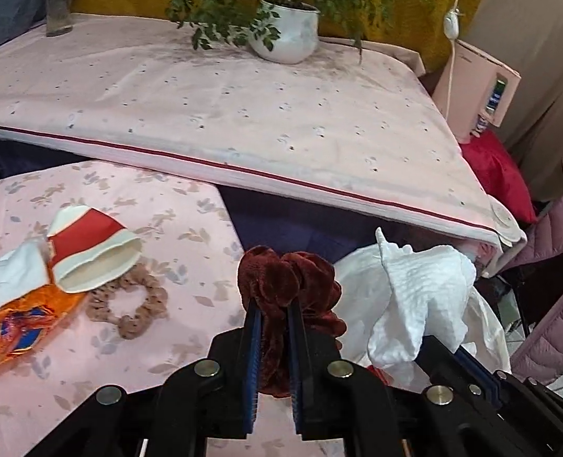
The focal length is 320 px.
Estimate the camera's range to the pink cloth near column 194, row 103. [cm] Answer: Around 46.9 centimeters.
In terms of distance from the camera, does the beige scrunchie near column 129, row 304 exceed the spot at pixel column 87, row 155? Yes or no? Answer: no
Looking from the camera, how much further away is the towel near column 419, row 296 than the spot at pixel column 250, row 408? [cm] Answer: Around 8.1 centimeters, I think.
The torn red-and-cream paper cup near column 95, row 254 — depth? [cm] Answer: 24.1 centimeters from the camera.
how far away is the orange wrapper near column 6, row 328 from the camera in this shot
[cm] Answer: Around 21.2 centimeters.
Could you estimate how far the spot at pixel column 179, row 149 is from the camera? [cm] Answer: About 38.1 centimeters.
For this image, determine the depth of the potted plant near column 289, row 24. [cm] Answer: I'd say 57.7 centimeters.
